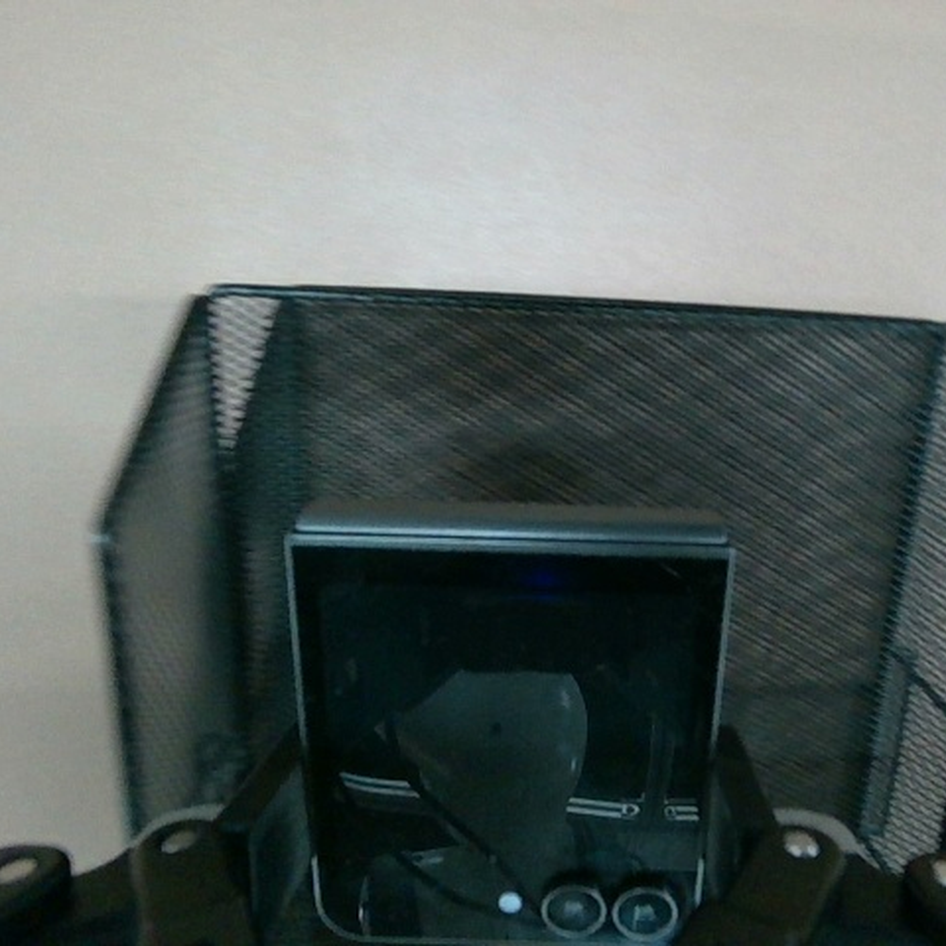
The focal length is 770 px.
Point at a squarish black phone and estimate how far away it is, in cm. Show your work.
Location: (511, 738)
Opposite edges: (301, 720), (716, 724)
Size in pixels = sqrt((716 - 301)**2 + (724 - 720)**2) = 415 px
Actual size ~ 7.2 cm
Depth = focal length * actual size / size in pixels = 770 * 7.2 / 415 = 13.4 cm
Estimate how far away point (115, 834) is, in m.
0.308
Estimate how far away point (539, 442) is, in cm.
28.4
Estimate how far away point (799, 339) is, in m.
0.283
